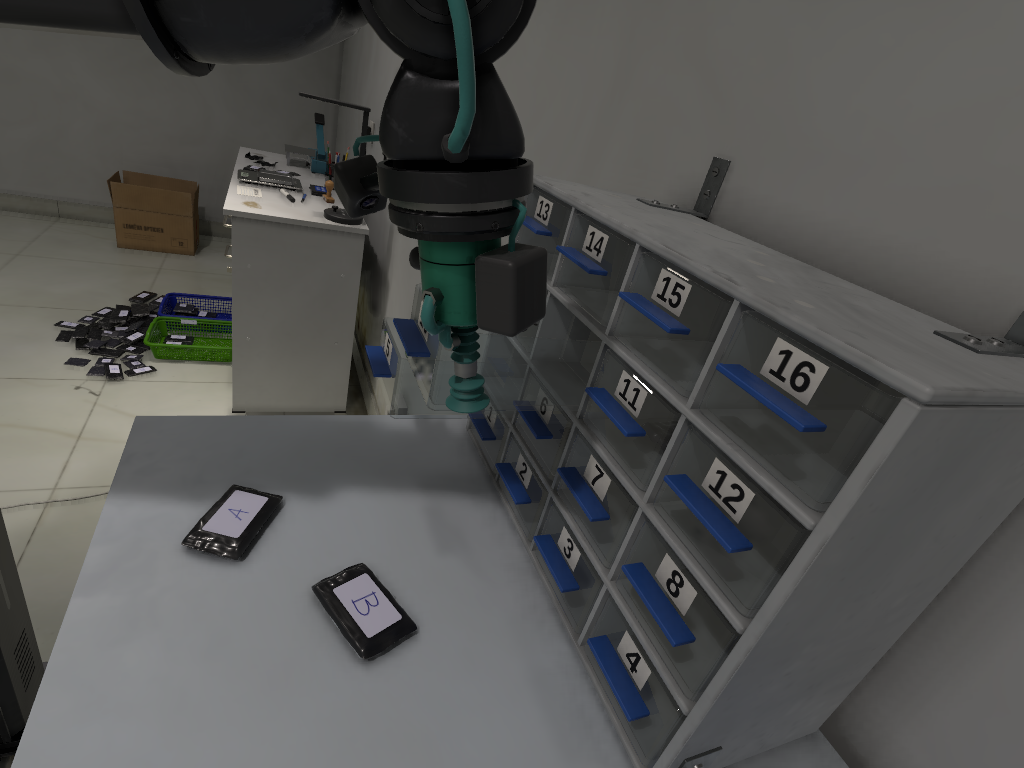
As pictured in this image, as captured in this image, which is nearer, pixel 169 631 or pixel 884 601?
pixel 884 601

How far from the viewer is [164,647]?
0.341 metres

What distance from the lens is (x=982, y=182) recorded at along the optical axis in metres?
0.331

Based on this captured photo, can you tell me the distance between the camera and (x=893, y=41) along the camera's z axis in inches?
14.99

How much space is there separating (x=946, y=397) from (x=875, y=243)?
23.8cm

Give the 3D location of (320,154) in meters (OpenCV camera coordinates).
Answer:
(-0.845, -1.013, 2.341)

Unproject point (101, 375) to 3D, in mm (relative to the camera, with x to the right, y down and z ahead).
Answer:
(-1519, -31, 1964)

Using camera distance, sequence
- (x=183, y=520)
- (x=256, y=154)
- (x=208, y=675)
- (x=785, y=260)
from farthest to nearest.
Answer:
(x=256, y=154), (x=183, y=520), (x=785, y=260), (x=208, y=675)

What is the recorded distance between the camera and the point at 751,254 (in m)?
0.385

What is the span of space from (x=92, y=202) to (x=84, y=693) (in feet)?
12.808

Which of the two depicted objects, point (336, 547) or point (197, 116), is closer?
point (336, 547)

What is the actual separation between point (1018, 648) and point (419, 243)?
1.346ft

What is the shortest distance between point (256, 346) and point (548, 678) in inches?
70.25

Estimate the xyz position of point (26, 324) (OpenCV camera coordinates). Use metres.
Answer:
(-1.961, -0.240, 2.142)

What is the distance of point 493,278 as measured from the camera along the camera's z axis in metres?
0.234

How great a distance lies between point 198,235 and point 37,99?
3.207 feet

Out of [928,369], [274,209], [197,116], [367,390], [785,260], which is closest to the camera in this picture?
[928,369]

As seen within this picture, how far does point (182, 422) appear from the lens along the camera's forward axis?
20.96 inches

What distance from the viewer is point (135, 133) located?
310.9cm

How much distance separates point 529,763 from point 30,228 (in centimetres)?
390.4

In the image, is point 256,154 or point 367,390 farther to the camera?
point 256,154

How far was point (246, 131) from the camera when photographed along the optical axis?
329.6 centimetres

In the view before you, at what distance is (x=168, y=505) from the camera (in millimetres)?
440
